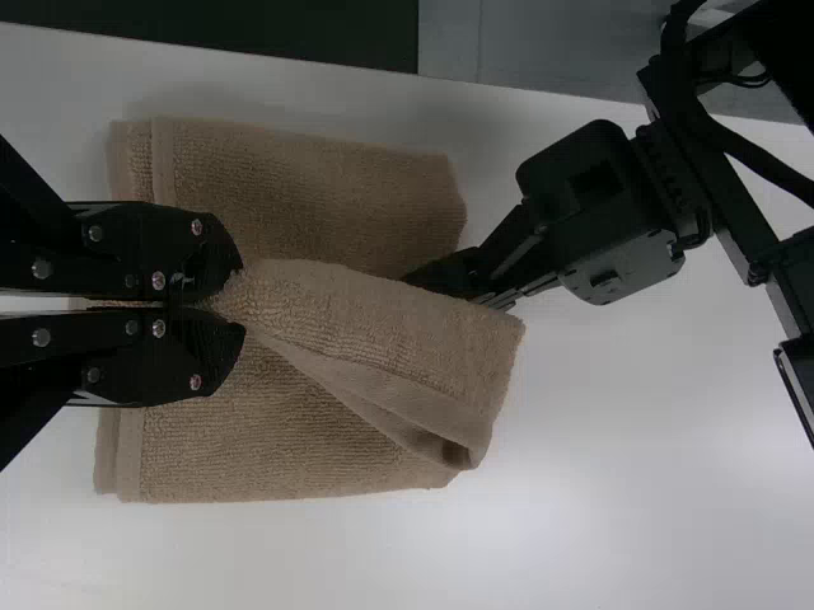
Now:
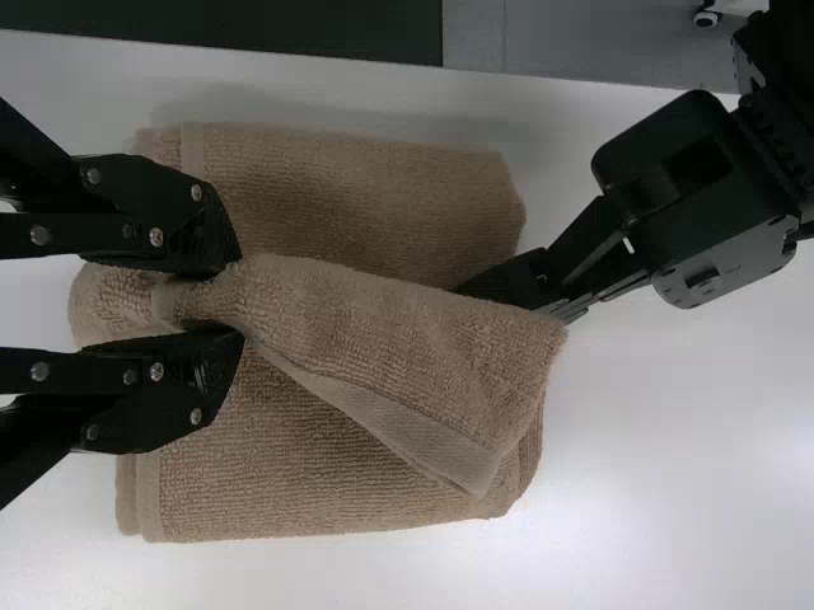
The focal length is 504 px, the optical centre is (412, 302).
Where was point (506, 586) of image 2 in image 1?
[448, 549]
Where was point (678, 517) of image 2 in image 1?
[604, 491]
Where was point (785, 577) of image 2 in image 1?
[696, 545]
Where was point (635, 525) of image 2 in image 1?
[565, 497]
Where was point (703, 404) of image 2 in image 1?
[629, 391]
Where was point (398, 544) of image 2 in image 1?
[350, 509]
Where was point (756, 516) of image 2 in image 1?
[673, 491]
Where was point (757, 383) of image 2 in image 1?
[678, 373]
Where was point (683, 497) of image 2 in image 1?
[609, 473]
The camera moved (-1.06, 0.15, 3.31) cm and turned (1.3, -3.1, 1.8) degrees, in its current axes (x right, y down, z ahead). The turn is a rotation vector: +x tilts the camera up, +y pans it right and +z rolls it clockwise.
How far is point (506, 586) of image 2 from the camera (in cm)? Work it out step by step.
In image 1: (448, 549)
Lens distortion: small
Corrected for the turn = (448, 549) rotated by (-1.3, 3.1, -1.8) degrees = (484, 563)
Shift in y = 563 - 586 = -23 px
Pixels from centre = 563 - 302 = 261 px
Depth = (focal length * move down - pixels from centre * move ahead) / shift = (504 * 0.15 - 261 * 3.31) / (-23) = (75.6 - 863.91) / (-23) = -788.31 / (-23) = 34.3 cm
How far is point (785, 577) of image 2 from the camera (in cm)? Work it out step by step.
In image 1: (696, 545)
Lens distortion: small
Corrected for the turn = (696, 545) rotated by (-1.3, 3.1, -1.8) degrees = (745, 558)
Shift in x = 745 - 785 = -40 px
Pixels from centre = 745 - 412 = 333 px
Depth = (focal length * move right - pixels from centre * move ahead) / shift = (504 * (-1.06) - 333 * 3.31) / (-40) = (-534.24 - 1102.23) / (-40) = -1636.47 / (-40) = 40.9 cm
